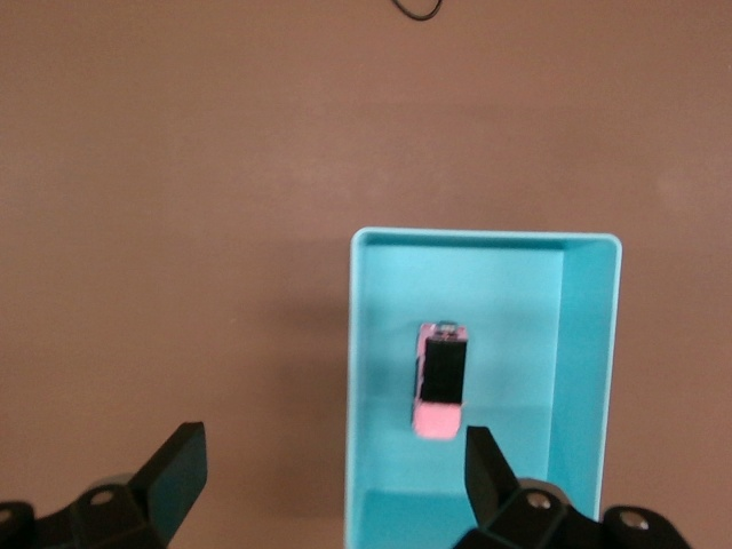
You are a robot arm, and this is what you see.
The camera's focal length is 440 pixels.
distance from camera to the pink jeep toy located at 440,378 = 45.6cm
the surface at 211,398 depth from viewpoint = 51.7cm
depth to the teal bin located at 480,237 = 40.8cm
